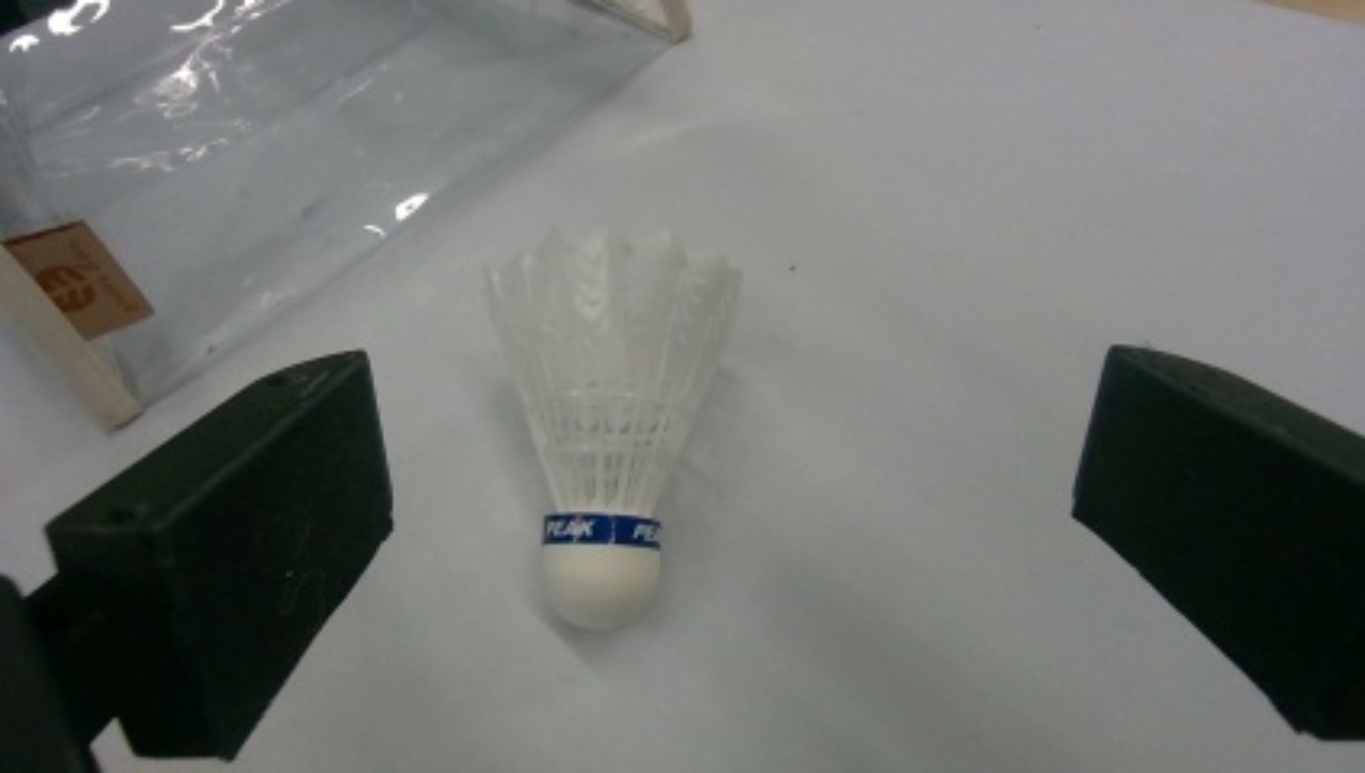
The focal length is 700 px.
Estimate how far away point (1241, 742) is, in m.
0.131
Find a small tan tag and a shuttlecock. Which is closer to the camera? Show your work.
Small tan tag: at (78, 281), depth ≈ 18.1 cm
Shuttlecock: at (603, 436), depth ≈ 15.3 cm
Compare the depths: 15.3 < 18.1
Answer: shuttlecock
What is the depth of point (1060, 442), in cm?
16.8
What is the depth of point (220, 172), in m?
0.276
